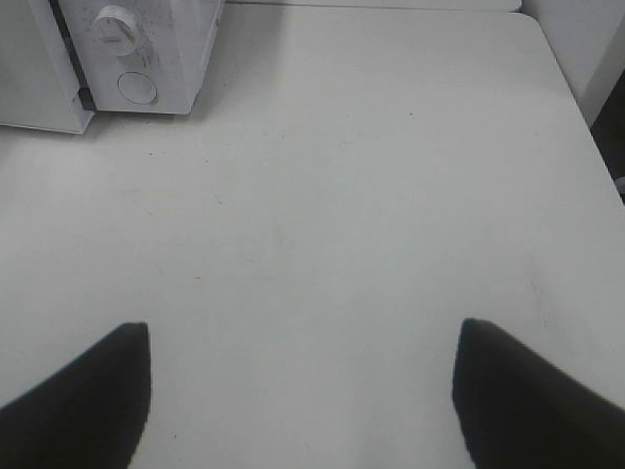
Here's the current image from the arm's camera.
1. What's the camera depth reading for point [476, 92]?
581 mm
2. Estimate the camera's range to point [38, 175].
484 mm
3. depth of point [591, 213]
474 mm
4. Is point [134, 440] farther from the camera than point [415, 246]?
no
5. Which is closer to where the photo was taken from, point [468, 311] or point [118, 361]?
point [118, 361]
